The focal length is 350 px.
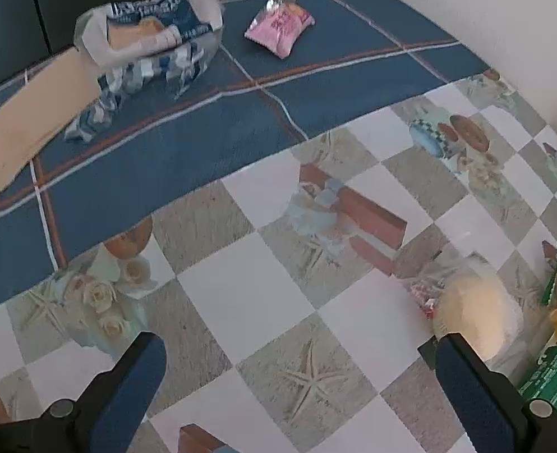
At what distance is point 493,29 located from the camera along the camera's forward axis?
1.259 feet

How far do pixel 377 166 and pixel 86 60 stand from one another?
0.309m

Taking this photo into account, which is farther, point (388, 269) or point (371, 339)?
point (388, 269)

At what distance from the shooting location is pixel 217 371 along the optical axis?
187 mm

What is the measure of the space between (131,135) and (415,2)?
51.3 centimetres

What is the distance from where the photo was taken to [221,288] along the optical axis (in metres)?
0.212

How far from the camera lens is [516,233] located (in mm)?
265

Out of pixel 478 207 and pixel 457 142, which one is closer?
pixel 478 207

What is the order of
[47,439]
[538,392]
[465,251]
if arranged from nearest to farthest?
[47,439] < [538,392] < [465,251]

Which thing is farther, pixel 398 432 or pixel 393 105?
pixel 393 105

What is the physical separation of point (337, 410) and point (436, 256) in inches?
5.34

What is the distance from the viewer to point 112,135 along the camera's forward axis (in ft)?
0.865

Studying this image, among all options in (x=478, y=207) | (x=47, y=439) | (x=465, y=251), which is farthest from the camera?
(x=478, y=207)

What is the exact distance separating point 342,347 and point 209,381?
0.275ft

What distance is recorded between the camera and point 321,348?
0.201 meters

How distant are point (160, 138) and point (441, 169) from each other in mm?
247

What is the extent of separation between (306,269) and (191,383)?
0.340 feet

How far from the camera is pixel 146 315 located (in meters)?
0.198

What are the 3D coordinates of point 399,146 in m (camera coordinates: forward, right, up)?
(0.294, 0.109, 0.073)

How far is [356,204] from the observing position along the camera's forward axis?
256 millimetres

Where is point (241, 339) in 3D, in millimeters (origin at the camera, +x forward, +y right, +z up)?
(198, -23, -67)

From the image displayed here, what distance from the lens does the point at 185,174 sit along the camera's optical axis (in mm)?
251

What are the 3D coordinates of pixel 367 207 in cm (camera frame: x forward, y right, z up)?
(25.6, 6.7, 1.5)
